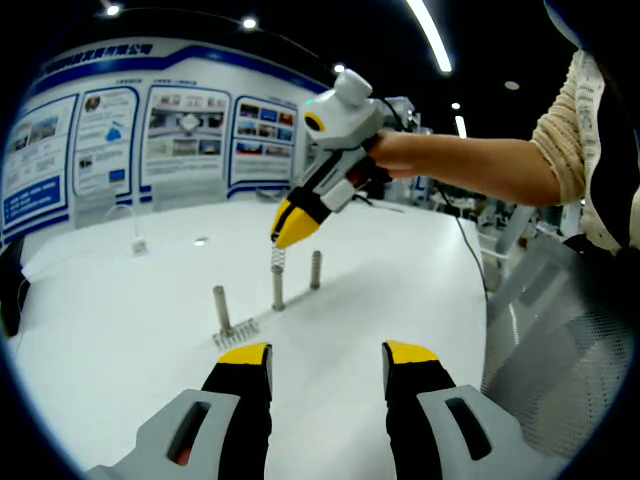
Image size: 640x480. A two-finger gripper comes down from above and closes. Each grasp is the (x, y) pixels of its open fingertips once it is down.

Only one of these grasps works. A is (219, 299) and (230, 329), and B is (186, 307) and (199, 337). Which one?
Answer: A

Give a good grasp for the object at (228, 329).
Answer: [[215, 322], [230, 305]]

